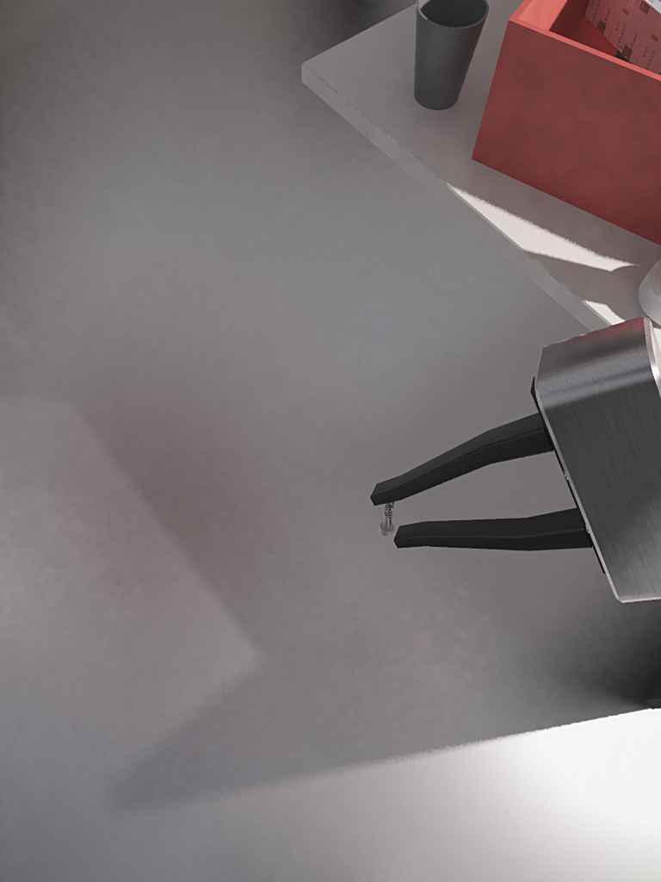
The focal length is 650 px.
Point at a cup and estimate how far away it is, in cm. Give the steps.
Pixel: (445, 48)
Edge pixels: (414, 53), (472, 55)
Apparent size = √((472 − 414)² + (55 − 53)²) = 58 px
Real size ≈ 6.8 cm
Depth = focal length × real size / apparent size = 650 × 6.8 / 58 = 76.2 cm
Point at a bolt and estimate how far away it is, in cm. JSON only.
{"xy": [387, 524], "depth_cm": 40.2}
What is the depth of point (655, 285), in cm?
67.9
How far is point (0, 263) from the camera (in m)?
1.533
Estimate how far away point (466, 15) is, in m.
0.776
